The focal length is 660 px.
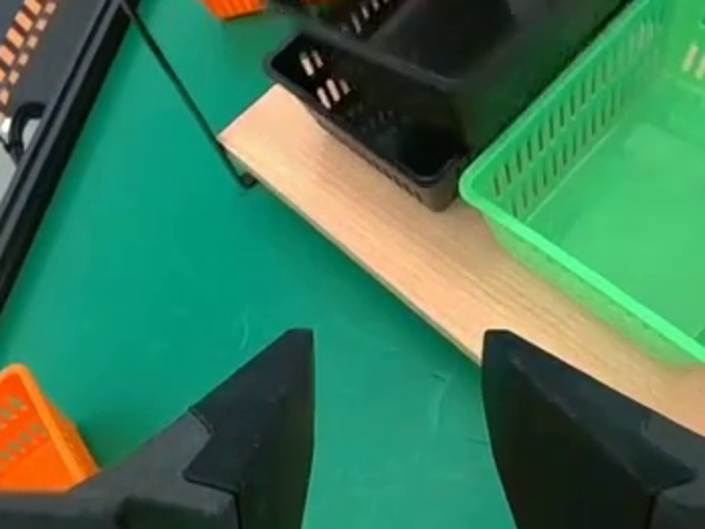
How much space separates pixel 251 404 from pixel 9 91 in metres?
2.057

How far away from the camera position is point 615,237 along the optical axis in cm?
29.9

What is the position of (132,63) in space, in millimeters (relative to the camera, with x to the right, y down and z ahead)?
(-167, -152, 487)

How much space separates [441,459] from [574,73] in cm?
18.8

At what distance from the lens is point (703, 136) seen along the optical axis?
12.15 inches

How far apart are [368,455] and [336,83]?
0.603 feet

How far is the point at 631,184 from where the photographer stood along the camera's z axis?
0.308m

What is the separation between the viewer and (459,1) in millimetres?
348

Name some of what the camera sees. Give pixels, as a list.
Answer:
- black basket (384, 138)

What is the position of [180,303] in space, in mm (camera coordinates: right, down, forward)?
(-103, 23, 389)

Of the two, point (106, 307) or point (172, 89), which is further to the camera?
point (172, 89)

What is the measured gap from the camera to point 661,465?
0.063 metres

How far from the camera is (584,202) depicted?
30.9 cm

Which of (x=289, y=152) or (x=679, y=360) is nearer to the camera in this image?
(x=679, y=360)

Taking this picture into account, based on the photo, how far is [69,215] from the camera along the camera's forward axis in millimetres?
436

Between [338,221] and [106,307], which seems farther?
[106,307]

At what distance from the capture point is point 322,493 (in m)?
0.326

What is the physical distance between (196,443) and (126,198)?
39.3cm
